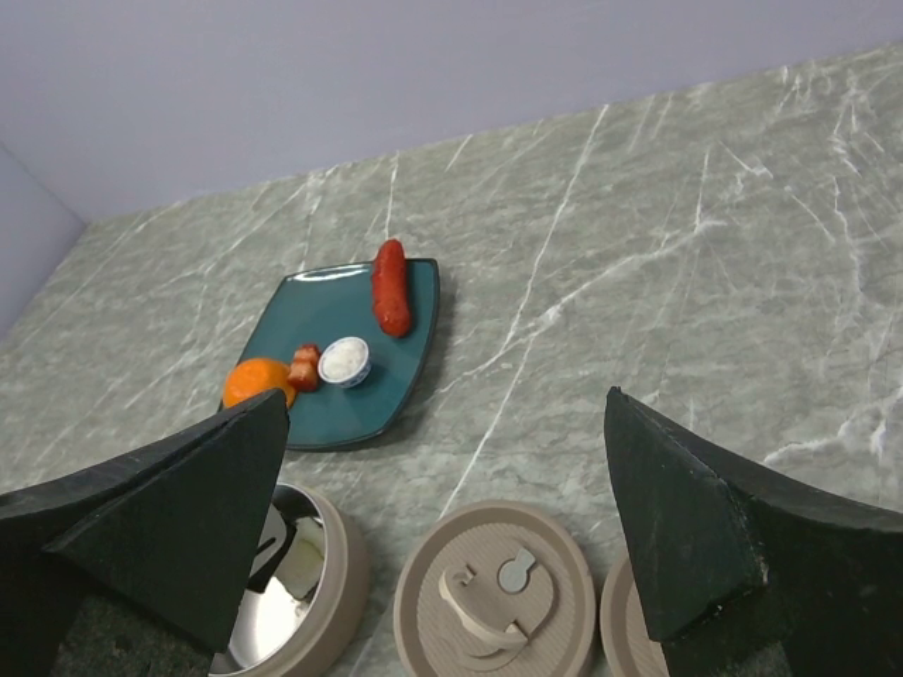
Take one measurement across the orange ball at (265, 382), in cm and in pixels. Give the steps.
True size ~ 5.1 cm
Edges: (226, 382), (287, 382)
Apparent size = 287 - 226 = 61 px
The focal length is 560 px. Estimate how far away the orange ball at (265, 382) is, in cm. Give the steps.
Depth = focal length * true size / apparent size = 560 * 5.1 / 61 = 46.8 cm
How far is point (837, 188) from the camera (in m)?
0.409
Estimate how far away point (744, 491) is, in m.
0.079
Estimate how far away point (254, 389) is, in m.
0.439
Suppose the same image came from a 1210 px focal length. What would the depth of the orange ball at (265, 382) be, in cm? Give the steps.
Depth = focal length * true size / apparent size = 1210 * 5.1 / 61 = 101.2 cm
